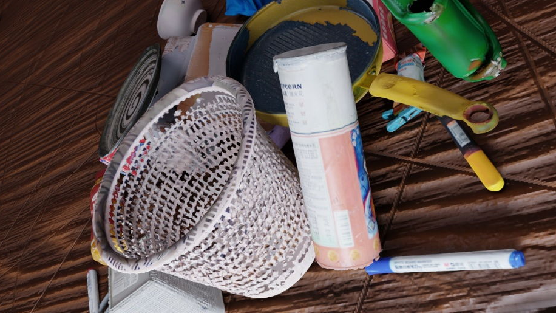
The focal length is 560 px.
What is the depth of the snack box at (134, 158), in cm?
91.2
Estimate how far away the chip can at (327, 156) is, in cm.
55.1
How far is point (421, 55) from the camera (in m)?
0.636
